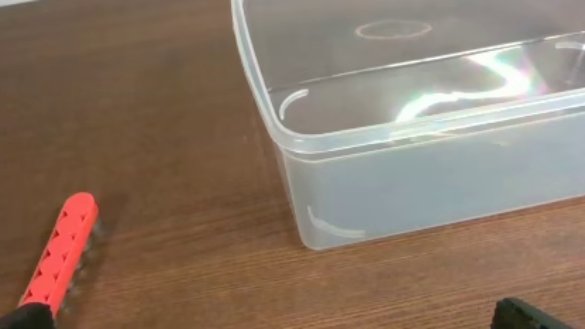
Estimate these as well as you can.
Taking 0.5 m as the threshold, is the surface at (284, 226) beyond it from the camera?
No.
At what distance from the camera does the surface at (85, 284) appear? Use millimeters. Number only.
263
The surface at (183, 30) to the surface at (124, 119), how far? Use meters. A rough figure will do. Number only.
0.14
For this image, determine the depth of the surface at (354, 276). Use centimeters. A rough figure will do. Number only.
26
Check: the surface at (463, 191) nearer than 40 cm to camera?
Yes.
